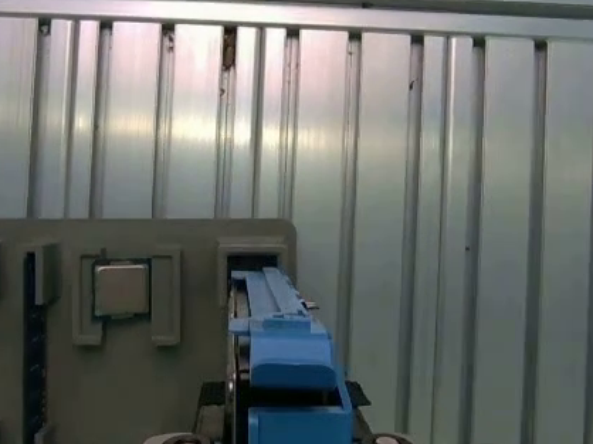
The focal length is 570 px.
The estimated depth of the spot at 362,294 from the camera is 36.6 centimeters.
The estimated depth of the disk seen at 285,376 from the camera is 12.3 centimeters.
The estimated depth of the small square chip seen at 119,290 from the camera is 33.3 centimeters.
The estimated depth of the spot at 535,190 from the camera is 37.8 centimeters.
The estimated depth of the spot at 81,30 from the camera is 34.4 centimeters.
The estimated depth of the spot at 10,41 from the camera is 34.0 centimeters.
